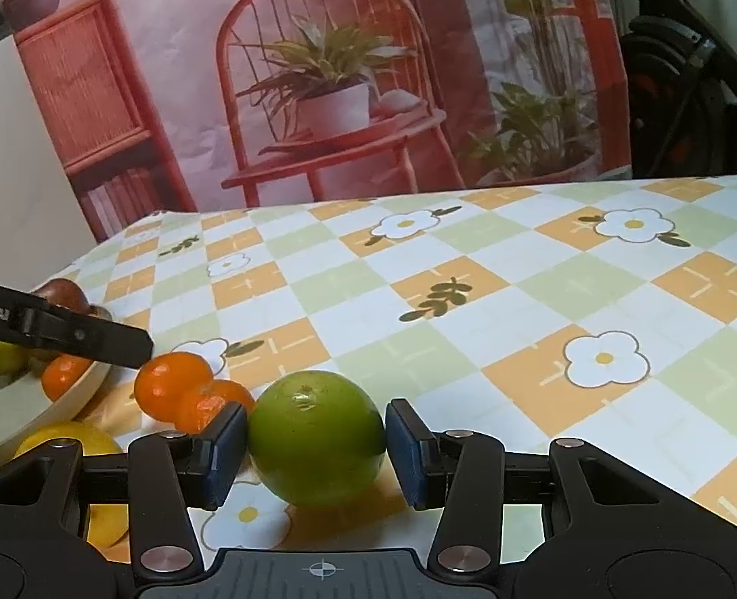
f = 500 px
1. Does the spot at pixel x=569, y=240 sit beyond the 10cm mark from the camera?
yes
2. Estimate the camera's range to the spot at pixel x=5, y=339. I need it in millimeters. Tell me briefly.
The z-distance from the camera to the spot at pixel x=5, y=339 is 143mm.
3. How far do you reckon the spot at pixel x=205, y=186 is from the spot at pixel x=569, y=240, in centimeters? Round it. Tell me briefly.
The distance separating the spot at pixel x=205, y=186 and the spot at pixel x=569, y=240 is roughly 75cm.
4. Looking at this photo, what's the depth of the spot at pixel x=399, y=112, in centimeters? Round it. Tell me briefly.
In camera coordinates, the spot at pixel x=399, y=112 has a depth of 94cm.
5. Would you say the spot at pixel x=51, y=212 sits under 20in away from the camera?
no
